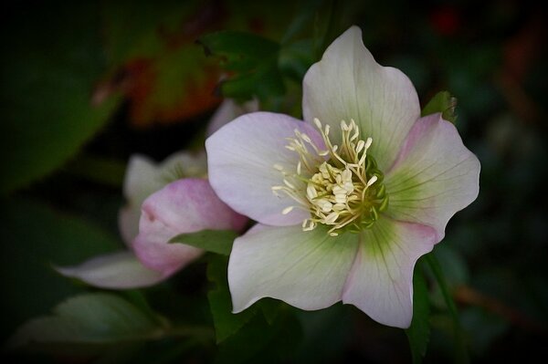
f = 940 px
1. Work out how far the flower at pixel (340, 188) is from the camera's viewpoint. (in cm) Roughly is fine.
Judging by eye, the flower at pixel (340, 188) is 20 cm from the camera.
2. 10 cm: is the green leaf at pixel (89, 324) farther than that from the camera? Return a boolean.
true
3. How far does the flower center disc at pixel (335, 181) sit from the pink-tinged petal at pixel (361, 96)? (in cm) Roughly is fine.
The Euclidean distance from the pink-tinged petal at pixel (361, 96) to the flower center disc at pixel (335, 181) measures 2 cm.
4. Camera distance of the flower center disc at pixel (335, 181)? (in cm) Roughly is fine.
In this image, the depth of the flower center disc at pixel (335, 181) is roughly 21 cm.
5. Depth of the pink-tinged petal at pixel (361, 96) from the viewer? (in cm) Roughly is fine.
The camera is separated from the pink-tinged petal at pixel (361, 96) by 20 cm.
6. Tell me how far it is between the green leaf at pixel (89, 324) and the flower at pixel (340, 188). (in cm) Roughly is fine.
The green leaf at pixel (89, 324) and the flower at pixel (340, 188) sit about 7 cm from each other.
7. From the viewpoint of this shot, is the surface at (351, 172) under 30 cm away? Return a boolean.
true
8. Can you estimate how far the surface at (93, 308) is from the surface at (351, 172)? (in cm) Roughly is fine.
A straight line from the surface at (351, 172) to the surface at (93, 308) would be 7 cm long.
